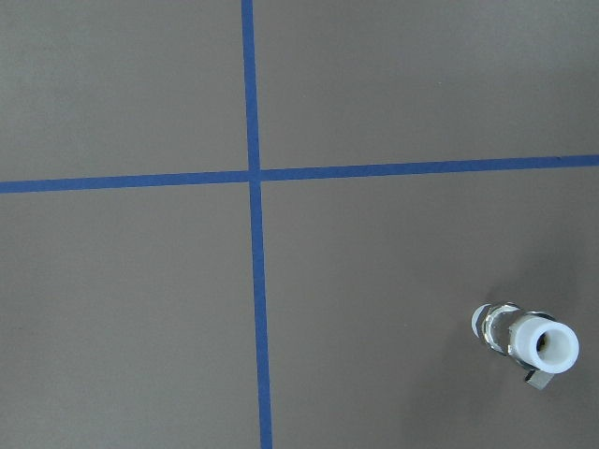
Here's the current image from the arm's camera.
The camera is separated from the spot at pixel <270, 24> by 0.390m.
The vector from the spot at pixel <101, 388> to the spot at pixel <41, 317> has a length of 0.082m.
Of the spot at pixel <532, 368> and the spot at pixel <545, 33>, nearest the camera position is the spot at pixel <532, 368>.
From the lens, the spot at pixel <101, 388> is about 0.377m away.
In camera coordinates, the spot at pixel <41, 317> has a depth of 0.380m.
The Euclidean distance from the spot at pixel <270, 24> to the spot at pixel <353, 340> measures 0.290m.
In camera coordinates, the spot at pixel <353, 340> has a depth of 0.377m.
